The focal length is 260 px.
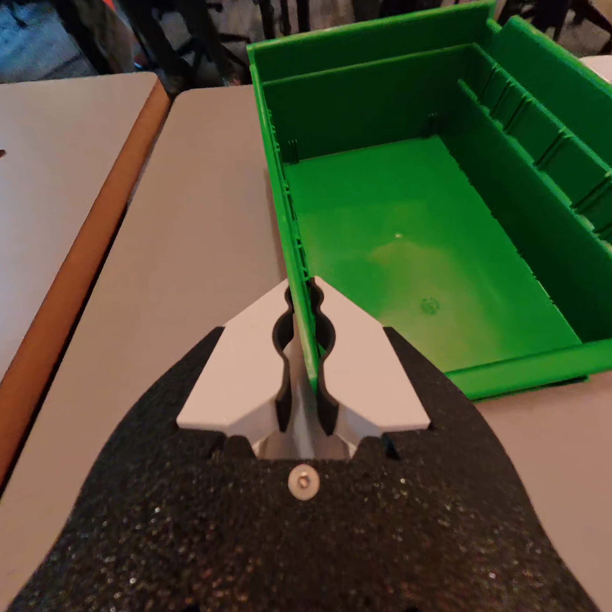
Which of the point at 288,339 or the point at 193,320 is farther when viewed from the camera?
the point at 193,320

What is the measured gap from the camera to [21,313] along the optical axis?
0.693ft

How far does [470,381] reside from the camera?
0.420 ft

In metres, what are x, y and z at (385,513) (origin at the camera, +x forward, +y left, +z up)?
(0.046, -0.014, -0.037)

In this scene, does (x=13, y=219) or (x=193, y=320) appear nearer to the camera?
(x=193, y=320)

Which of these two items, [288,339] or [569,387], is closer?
[288,339]

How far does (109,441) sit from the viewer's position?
0.060 meters

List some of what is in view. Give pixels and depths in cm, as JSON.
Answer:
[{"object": "empty green bin", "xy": [414, 231], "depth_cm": 24.4}]

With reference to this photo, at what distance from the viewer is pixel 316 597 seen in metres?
0.038

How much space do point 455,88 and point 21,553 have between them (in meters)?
0.505

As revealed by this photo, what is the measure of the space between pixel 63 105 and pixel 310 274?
42.7cm

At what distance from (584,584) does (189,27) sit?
2.304 m

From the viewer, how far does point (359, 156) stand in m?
0.292

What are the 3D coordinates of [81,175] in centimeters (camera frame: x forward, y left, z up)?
(28.1, 24.6, 14.3)

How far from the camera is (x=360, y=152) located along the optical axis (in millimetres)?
295

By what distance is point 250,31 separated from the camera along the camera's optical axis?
2.047 m

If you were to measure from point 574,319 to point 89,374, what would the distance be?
37.9cm

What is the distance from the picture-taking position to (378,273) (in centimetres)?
22.9
